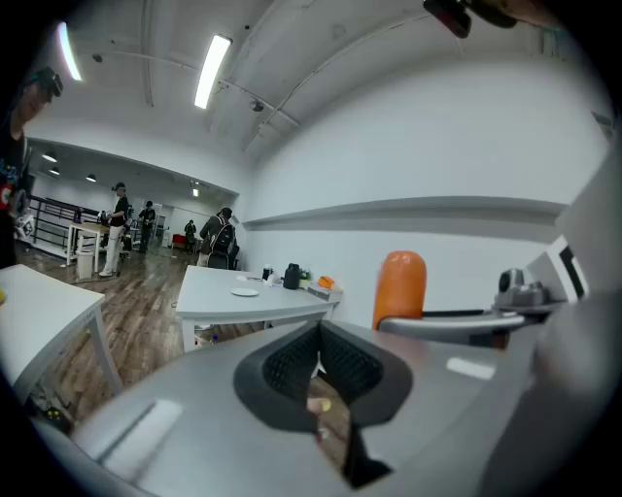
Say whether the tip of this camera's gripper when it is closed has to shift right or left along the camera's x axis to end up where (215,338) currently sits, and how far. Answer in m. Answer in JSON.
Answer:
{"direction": "left", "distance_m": 0.778}

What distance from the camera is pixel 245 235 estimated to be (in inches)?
112.73

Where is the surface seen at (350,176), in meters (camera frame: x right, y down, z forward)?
(0.297, -0.573, 1.064)

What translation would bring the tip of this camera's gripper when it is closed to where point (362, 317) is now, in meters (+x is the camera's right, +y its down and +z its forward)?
(0.336, 0.429, 0.827)

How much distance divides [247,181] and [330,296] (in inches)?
125.97

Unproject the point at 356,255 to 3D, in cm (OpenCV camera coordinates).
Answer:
(32.8, 5.2, 107.3)

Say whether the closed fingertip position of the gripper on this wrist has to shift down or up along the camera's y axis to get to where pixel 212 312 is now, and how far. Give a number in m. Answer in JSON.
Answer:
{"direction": "down", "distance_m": 0.214}

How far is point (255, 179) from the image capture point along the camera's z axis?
9.379 feet

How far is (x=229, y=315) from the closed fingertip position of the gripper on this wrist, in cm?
64.7

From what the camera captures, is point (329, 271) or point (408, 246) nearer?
point (408, 246)

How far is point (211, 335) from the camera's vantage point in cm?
127.0

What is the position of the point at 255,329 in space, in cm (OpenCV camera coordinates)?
(-71.3, 100.7, 162.1)

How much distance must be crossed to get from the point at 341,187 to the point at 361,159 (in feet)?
0.904

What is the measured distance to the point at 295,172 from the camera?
1.666m

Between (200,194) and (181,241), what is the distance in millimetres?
1972

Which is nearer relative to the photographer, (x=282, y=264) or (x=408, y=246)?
(x=408, y=246)

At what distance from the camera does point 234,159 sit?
2733mm

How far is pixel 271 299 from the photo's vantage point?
0.864 metres

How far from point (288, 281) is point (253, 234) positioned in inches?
69.27

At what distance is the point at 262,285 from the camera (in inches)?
44.35

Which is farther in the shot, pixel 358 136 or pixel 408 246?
pixel 358 136

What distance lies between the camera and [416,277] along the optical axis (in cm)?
11.0

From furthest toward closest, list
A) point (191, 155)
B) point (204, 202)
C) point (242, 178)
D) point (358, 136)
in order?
point (204, 202)
point (242, 178)
point (191, 155)
point (358, 136)

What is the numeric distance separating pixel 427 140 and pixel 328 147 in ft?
3.076

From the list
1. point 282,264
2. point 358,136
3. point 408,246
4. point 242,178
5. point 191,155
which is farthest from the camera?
point 242,178

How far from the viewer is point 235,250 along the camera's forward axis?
273.0 centimetres

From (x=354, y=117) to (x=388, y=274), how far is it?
5.544ft
